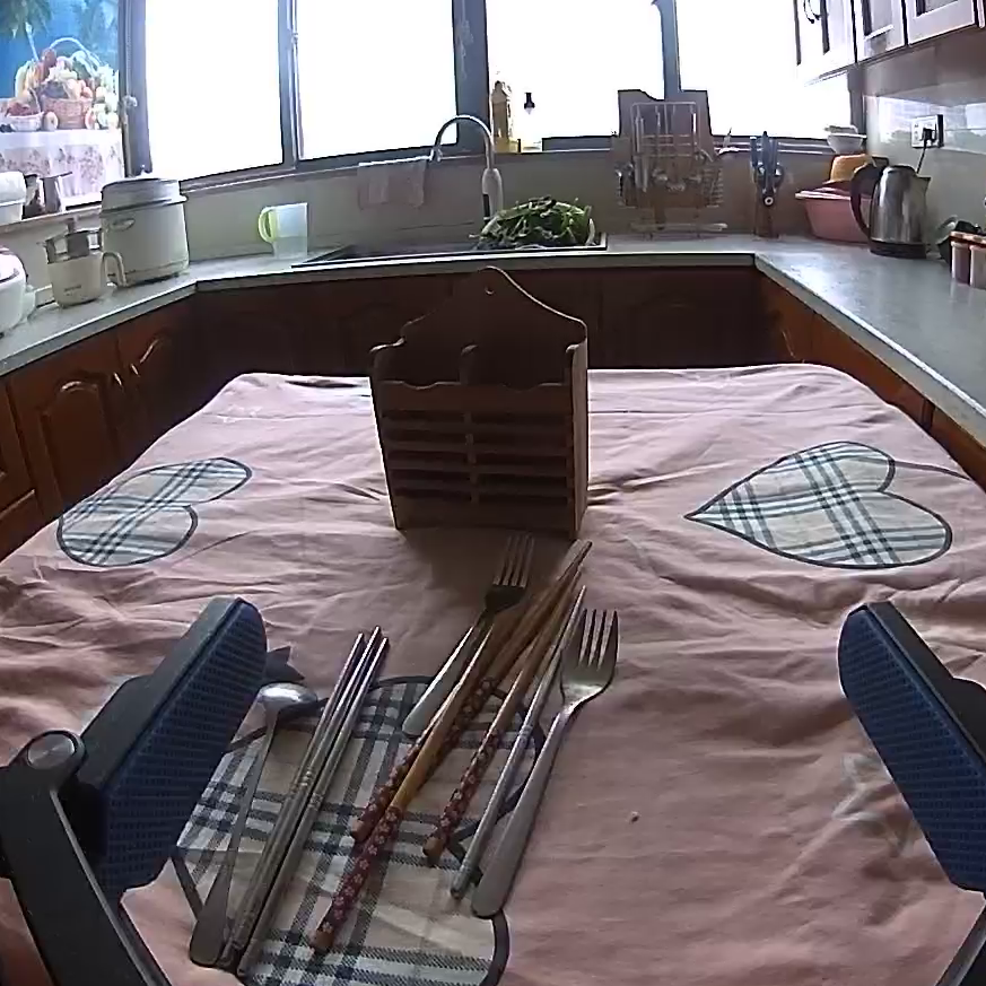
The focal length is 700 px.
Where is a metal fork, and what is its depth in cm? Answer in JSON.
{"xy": [592, 654], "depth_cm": 36.6}
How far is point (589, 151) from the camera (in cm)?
201.1
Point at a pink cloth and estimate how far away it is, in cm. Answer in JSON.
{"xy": [731, 909], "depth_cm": 20.8}
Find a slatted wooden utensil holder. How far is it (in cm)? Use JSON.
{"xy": [479, 394], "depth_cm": 47.7}
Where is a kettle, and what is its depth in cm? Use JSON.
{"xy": [900, 190], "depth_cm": 146.0}
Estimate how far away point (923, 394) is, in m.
0.698
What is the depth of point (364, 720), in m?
0.323
